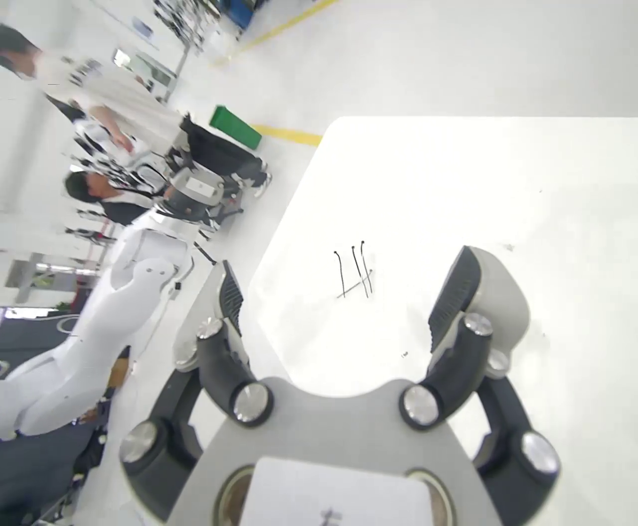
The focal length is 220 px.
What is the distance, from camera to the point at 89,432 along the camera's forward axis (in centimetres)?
302.2

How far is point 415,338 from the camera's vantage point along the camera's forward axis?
33.0 centimetres

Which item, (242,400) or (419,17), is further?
(419,17)

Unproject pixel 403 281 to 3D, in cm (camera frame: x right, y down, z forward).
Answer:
(10.7, 5.9, 36.5)

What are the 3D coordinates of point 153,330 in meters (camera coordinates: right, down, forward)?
(-2.627, 1.212, 3.153)

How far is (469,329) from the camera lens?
0.073 m

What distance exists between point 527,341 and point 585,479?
0.119 m

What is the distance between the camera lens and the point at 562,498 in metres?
0.204

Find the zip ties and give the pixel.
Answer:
[356, 261]

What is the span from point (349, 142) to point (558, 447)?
0.597 m

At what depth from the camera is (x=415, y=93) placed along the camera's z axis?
1.326m

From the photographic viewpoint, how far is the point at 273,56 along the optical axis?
287.6 cm

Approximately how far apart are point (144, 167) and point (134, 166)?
0.079m

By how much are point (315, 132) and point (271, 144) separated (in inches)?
27.28

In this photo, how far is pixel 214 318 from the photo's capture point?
0.282 feet

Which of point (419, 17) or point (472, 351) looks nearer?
point (472, 351)

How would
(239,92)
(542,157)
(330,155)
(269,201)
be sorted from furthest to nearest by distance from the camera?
(239,92), (269,201), (330,155), (542,157)

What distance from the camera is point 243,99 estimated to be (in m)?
3.152
